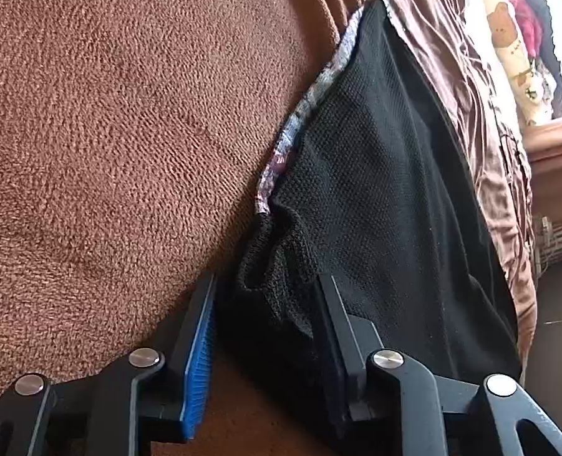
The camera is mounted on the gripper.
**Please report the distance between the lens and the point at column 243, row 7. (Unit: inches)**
The depth is 6.5in.

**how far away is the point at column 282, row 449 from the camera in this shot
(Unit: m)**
Maybe 0.142m.

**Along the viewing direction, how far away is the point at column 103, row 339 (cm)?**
Maybe 9.6cm.

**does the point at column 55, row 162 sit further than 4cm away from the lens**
Yep

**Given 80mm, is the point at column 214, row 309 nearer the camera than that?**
Nope

